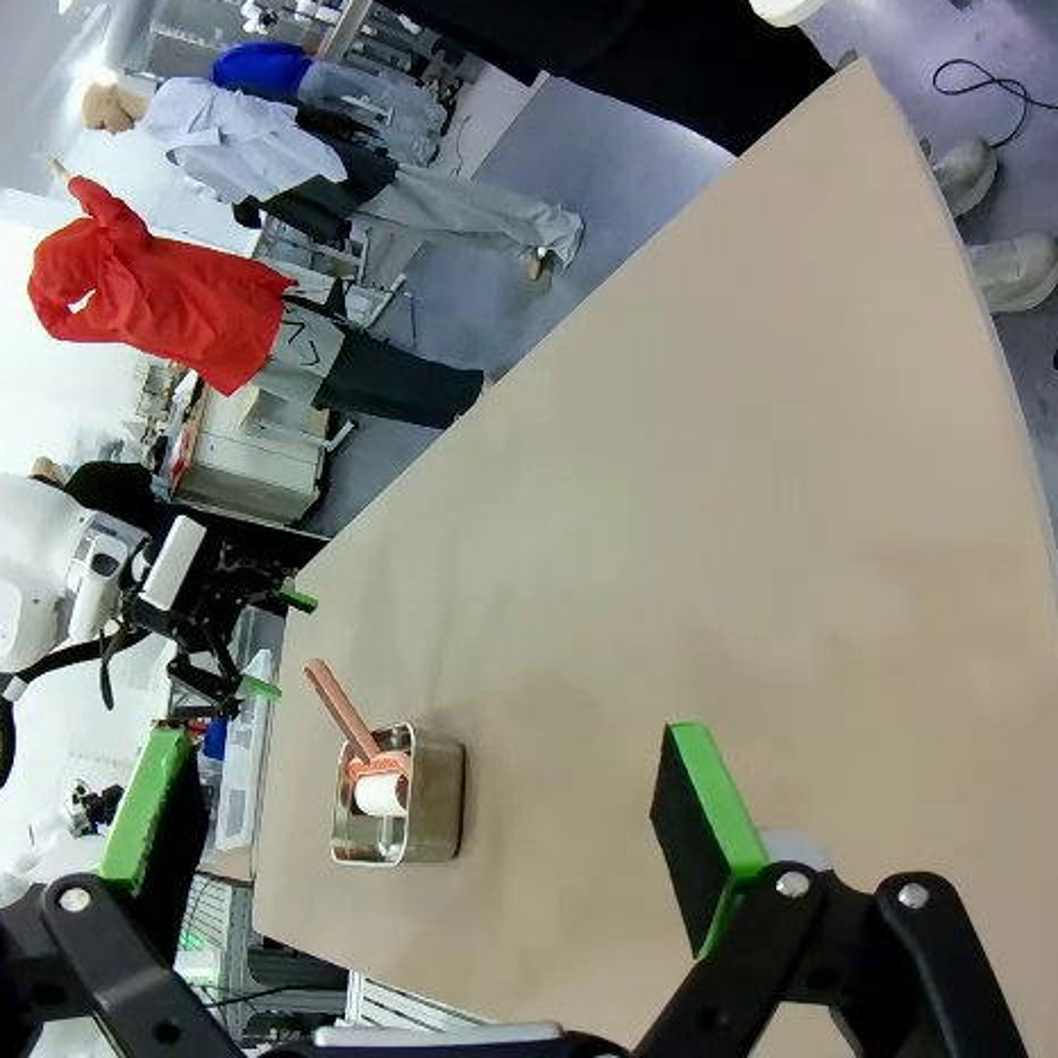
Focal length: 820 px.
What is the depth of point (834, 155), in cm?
45.0
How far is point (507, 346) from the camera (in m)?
2.88
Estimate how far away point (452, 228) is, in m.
2.48
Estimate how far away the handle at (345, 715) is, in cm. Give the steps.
Actual size: about 10.7 cm
Edges: (313, 661), (371, 758)
Size in the image = sqrt((371 - 313)^2 + (758 - 661)^2) = 113 px
Distance = focal length * actual size / size in the image = 820 * 10.7 / 113 = 77.6 cm
